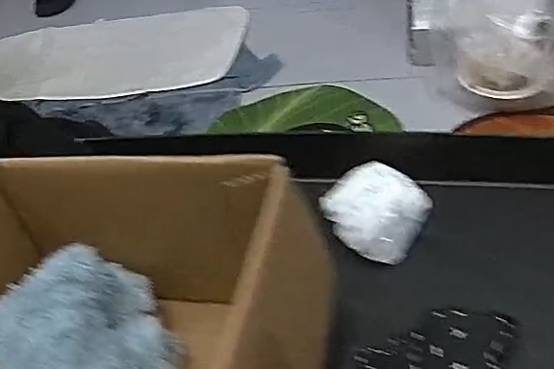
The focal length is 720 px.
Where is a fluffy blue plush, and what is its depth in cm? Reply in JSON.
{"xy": [72, 361], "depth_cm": 27.1}
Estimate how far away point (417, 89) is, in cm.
119.0
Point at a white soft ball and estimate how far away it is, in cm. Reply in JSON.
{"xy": [374, 221], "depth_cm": 34.1}
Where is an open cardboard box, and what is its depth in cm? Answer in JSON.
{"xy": [290, 314], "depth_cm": 26.5}
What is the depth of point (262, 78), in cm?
128.6
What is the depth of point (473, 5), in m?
1.003
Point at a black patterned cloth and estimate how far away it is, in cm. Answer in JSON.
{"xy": [439, 366], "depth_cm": 29.1}
